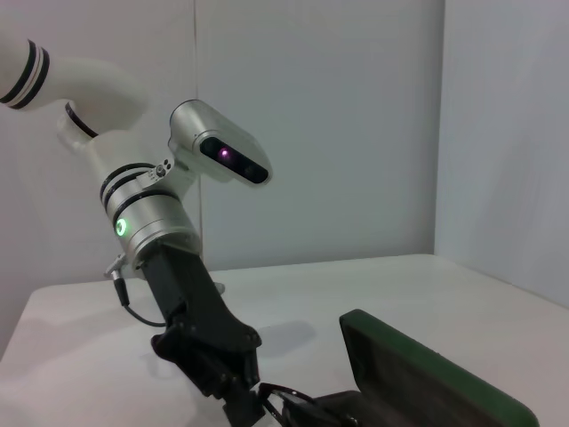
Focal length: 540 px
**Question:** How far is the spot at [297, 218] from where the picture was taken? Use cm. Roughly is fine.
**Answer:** I'd say 80 centimeters.

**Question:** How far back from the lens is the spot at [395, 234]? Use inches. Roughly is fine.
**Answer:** Somewhere near 34 inches.

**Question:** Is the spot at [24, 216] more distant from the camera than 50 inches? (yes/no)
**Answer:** No.

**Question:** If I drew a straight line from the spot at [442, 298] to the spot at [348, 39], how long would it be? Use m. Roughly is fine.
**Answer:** It comes to 0.37 meters.

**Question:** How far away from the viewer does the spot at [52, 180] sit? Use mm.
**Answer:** Roughly 673 millimeters from the viewpoint.

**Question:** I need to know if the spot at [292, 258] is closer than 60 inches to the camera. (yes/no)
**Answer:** Yes.

